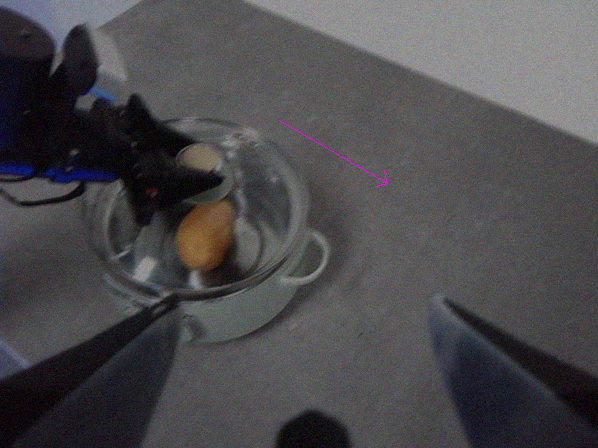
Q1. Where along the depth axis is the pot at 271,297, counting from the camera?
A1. 0.465 meters.

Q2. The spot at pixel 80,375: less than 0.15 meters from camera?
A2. Yes.

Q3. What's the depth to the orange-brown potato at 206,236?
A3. 0.490 meters.

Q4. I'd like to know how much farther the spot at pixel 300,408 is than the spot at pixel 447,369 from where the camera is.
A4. 0.370 meters.

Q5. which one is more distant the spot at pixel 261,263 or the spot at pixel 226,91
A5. The spot at pixel 226,91.

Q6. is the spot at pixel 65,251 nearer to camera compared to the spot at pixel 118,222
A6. No.

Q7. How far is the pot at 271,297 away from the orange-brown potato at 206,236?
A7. 0.106 meters.

